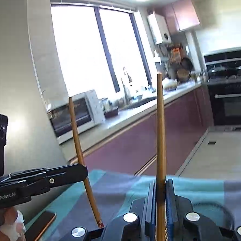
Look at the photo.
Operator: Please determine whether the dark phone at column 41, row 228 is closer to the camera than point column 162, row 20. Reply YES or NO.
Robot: YES.
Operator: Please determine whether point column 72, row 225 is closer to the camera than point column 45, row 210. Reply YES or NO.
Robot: YES.
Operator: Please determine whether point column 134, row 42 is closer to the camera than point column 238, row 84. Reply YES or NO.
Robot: NO.
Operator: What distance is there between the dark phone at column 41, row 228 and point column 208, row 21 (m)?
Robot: About 3.04 m.
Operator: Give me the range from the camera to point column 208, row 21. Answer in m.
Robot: About 2.08 m.
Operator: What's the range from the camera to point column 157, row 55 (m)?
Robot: About 2.22 m.
